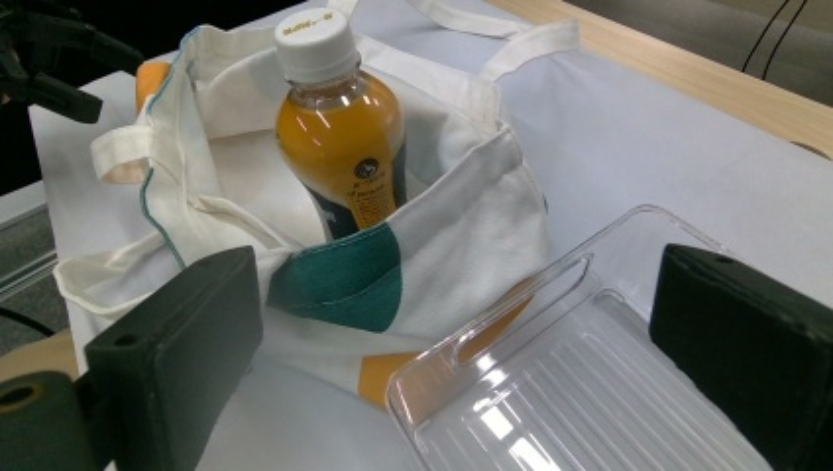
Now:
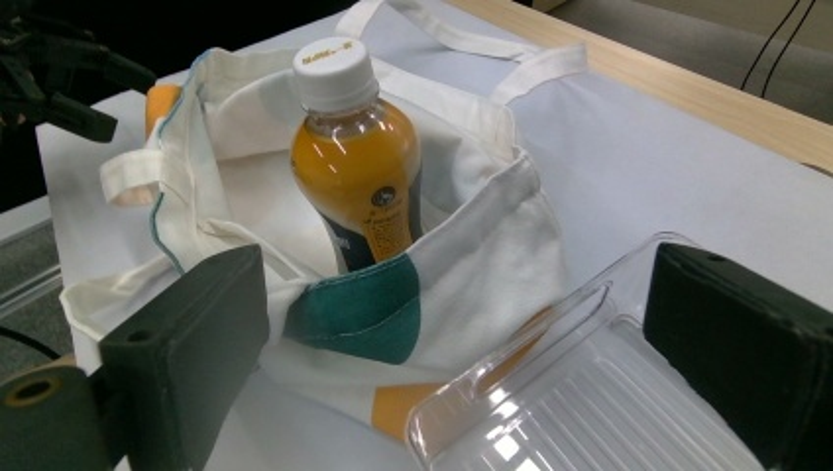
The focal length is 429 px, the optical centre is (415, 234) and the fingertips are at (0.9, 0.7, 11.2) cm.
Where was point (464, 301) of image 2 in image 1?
[445, 271]
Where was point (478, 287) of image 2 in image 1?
[459, 258]
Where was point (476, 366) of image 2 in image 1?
[457, 333]
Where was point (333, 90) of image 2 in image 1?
[314, 61]
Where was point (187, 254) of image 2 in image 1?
[177, 228]
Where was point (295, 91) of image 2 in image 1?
[280, 64]
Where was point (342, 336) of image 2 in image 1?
[325, 305]
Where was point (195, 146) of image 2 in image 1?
[185, 123]
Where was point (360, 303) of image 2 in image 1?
[341, 271]
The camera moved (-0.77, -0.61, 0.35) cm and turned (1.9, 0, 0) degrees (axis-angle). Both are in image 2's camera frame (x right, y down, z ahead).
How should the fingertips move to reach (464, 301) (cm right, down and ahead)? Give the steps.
Same point in image 1: (445, 271)
Lens distortion: small
With the camera's turn undone = (445, 271) rotated by (-1.9, 0, 0) degrees = (445, 285)
Parallax in x = 445 - 464 = -19 px
Pixels from centre = 445 - 415 = 30 px
Depth = (focal length · move right - pixels from centre · move ahead) / parallax = (429 · (-0.77) - 30 · 0.35) / (-19) = (-330.33 - 10.5) / (-19) = -340.83 / (-19) = 17.9 cm
Right of the camera = (x - centre x) · depth / focal length = (464 - 415) · 17.9 / 429 = 2.0 cm
Down from the camera = (y - centre y) · depth / focal length = (301 - 234) · 17.9 / 429 = 2.8 cm
From the fingertips = (right, down, depth) - fingertips = (2.0, 2.8, 17.9) - (0.9, 0.7, 11.2) = (1.1, 2.1, 6.7) cm
Would closing now pinch that exact spot? no
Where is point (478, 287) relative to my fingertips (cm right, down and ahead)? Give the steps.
Same point in image 1: (459, 258)
Lens distortion: small
With the camera's turn undone = (459, 258) rotated by (-1.9, 0, 0) degrees = (459, 272)
Parallax in x = 459 - 478 = -19 px
Pixels from centre = 459 - 415 = 44 px
Depth = (focal length · move right - pixels from centre · move ahead) / parallax = (429 · (-0.77) - 44 · 0.35) / (-19) = (-330.33 - 15.4) / (-19) = -345.73 / (-19) = 18.2 cm
Right of the camera = (x - centre x) · depth / focal length = (478 - 415) · 18.2 / 429 = 2.7 cm
Down from the camera = (y - centre y) · depth / focal length = (287 - 234) · 18.2 / 429 = 2.2 cm
From the fingertips = (right, down, depth) - fingertips = (2.7, 2.2, 18.2) - (0.9, 0.7, 11.2) = (1.8, 1.5, 7.0) cm
Would closing now pinch that exact spot? no
